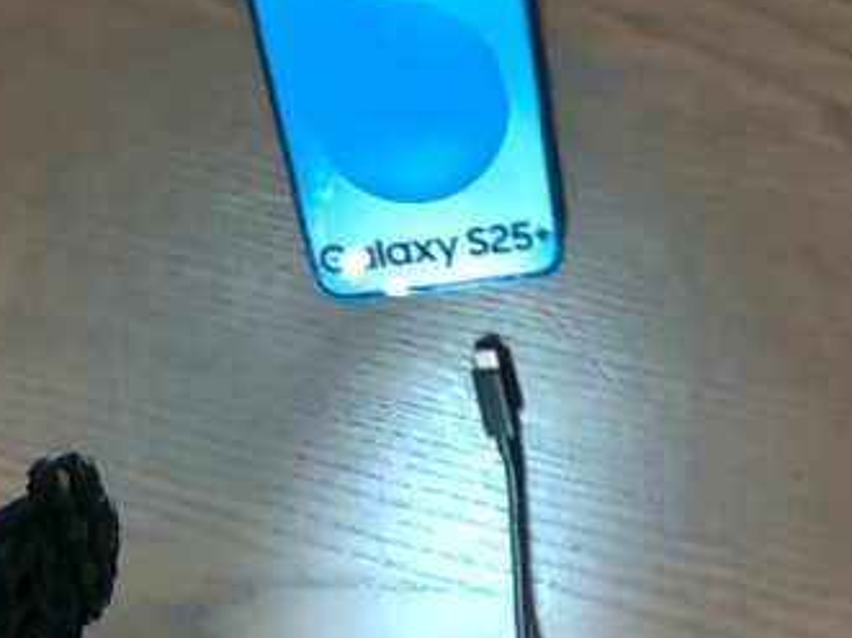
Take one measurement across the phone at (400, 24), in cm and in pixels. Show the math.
Real span ≈ 7.4 cm
Edge pixels: (259, 44), (534, 6)
Span in pixels = √((534 − 259)² + (44 − 6)²) = 278 px
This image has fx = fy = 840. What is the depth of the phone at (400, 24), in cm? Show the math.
Distance = focal length × real span / span in pixels = 840 × 7.4 / 278 = 22.4 cm
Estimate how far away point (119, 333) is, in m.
0.26
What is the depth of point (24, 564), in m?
0.08
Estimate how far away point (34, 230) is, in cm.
25.1
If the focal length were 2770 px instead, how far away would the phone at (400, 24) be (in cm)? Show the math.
Distance = focal length × real span / span in pixels = 2770 × 7.4 / 278 = 73.7 cm
